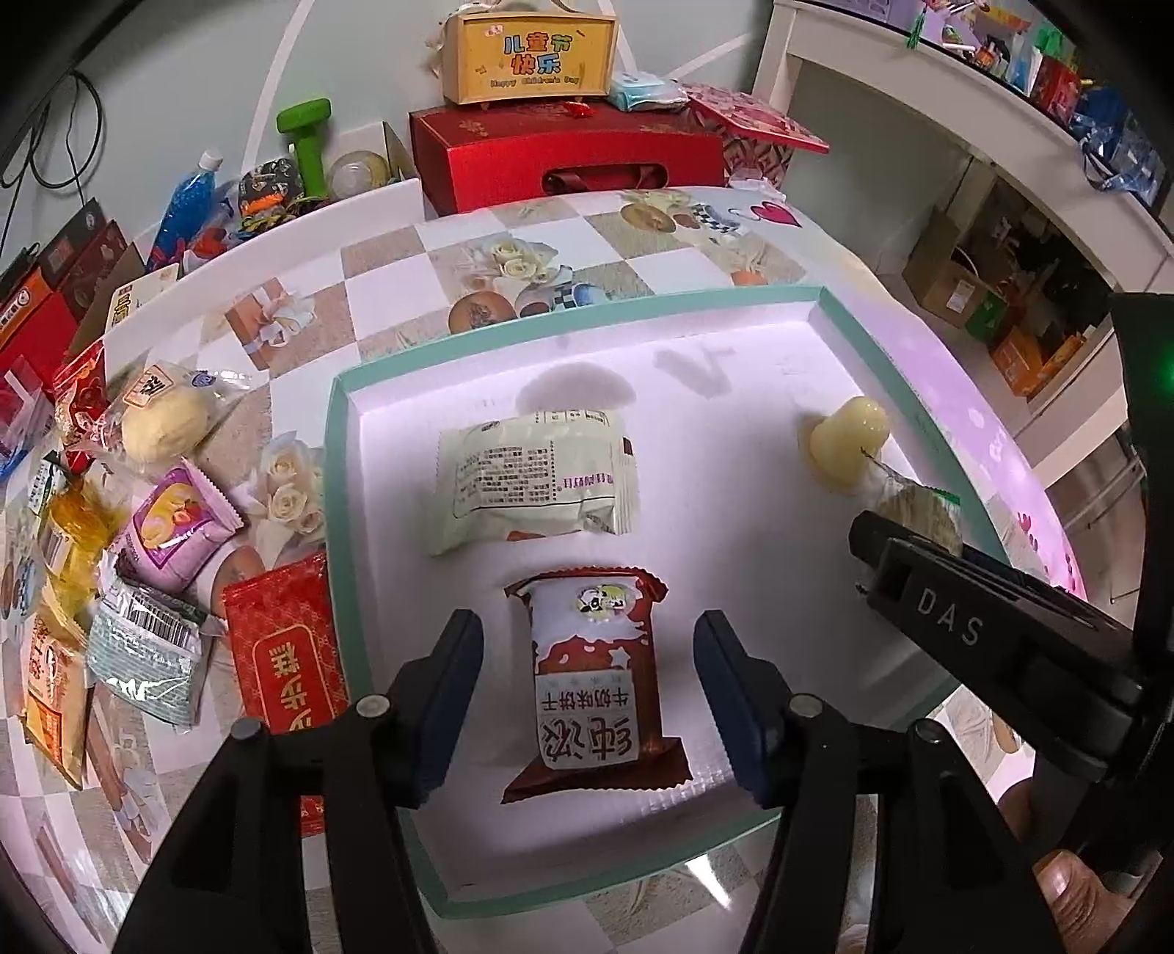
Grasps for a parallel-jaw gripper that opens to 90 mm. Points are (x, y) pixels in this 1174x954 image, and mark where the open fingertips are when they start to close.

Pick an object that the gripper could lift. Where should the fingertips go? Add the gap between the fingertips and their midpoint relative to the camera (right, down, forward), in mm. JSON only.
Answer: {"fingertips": [[504, 573], [532, 408]], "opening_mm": 81, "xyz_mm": [-28, -9, 191]}

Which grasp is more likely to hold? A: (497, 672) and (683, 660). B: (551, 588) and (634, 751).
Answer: A

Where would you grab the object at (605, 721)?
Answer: [[506, 690], [677, 677]]

